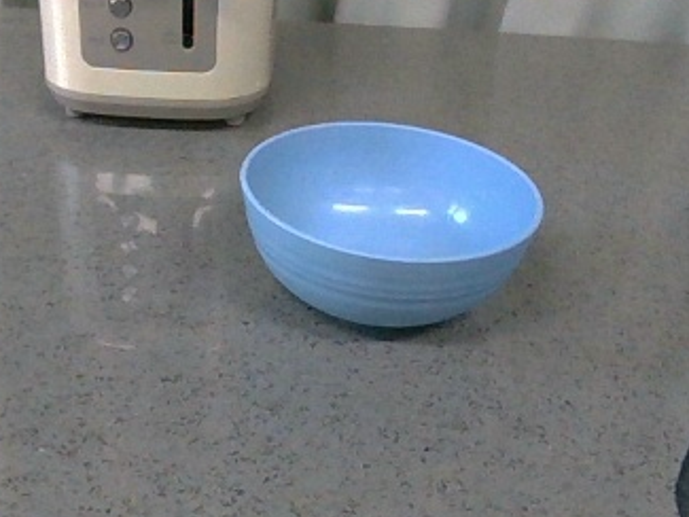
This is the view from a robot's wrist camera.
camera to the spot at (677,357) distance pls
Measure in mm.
roughly 390 millimeters
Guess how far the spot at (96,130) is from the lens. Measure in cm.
roughly 54.7 centimeters
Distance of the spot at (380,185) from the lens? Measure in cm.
roughly 45.4 centimeters
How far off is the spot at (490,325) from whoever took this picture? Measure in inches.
roughly 15.7 inches
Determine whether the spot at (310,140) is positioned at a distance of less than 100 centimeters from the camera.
yes
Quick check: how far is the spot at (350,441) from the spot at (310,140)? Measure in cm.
roughly 17.3 centimeters
